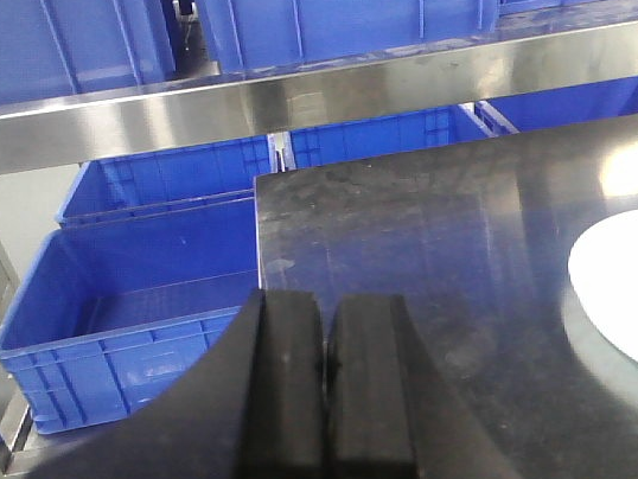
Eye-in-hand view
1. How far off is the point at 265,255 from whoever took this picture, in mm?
around 494mm
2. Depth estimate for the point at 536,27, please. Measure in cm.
around 61.1cm
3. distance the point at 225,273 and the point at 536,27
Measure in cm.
around 80.2cm
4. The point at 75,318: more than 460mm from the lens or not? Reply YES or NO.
YES
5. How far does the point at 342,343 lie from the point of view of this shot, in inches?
around 3.9in
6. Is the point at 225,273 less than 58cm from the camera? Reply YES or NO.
NO
